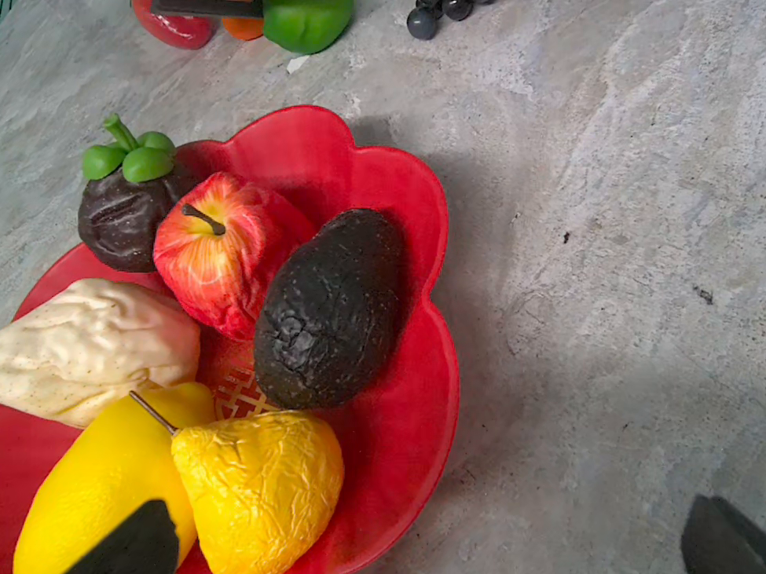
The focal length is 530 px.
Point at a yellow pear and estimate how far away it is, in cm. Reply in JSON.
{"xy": [262, 466], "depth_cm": 18.2}
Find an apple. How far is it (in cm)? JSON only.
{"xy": [231, 230], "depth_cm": 22.4}
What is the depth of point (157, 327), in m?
0.25
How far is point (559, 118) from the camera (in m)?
0.27
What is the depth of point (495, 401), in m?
0.21
